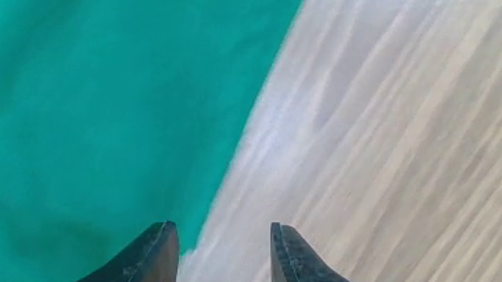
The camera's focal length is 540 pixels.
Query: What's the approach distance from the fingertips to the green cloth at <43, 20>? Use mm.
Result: about 69mm
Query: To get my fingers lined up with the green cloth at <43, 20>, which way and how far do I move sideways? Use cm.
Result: left 5.9cm
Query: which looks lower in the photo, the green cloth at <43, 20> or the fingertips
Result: the fingertips
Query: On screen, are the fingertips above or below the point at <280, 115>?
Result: below
